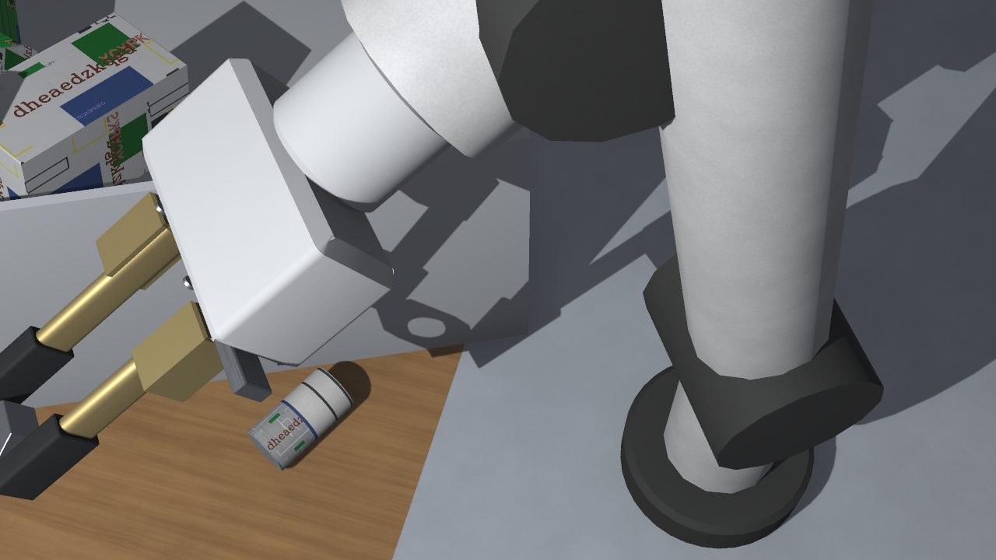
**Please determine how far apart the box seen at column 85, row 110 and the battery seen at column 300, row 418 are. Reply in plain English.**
Around 8.9 inches, point to point.

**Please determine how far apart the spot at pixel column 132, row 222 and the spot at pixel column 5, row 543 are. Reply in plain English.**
Around 15.6 inches, point to point.

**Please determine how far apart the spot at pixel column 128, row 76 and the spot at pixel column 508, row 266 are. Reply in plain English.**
Around 10.2 inches, point to point.

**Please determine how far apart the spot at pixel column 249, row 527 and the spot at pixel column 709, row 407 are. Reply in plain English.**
Around 12.3 inches, point to point.

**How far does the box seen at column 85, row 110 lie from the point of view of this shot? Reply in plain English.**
About 26.6 inches from the camera.

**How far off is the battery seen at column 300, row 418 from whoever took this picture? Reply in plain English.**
Looks like 27.8 inches.

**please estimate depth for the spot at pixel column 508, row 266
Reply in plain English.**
Roughly 27.0 inches from the viewpoint.

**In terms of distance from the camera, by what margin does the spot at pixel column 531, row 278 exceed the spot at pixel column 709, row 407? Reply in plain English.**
9.5 inches behind.

